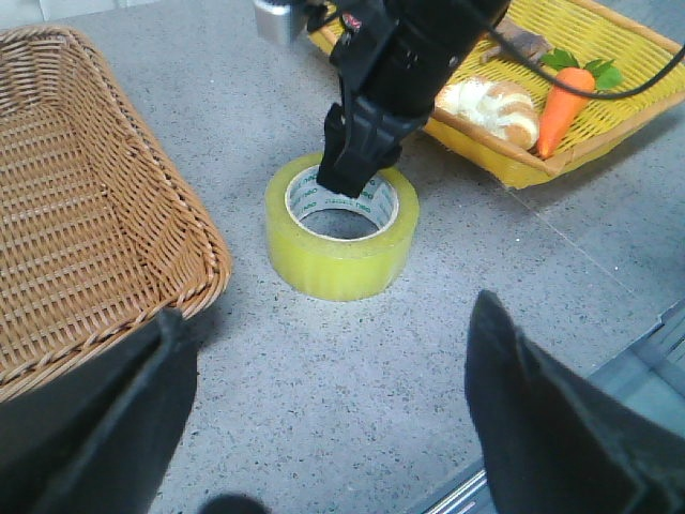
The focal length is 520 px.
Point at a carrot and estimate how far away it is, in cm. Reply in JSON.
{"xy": [597, 74], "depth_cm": 54.6}
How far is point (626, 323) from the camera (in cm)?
37.9
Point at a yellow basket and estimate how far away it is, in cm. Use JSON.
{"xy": [583, 27], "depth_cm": 58.7}
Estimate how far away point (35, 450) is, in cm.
6.4
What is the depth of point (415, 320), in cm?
36.8
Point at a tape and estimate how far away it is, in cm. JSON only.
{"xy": [324, 267], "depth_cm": 34.7}
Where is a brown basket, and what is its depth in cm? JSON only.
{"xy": [110, 241], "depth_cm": 37.8}
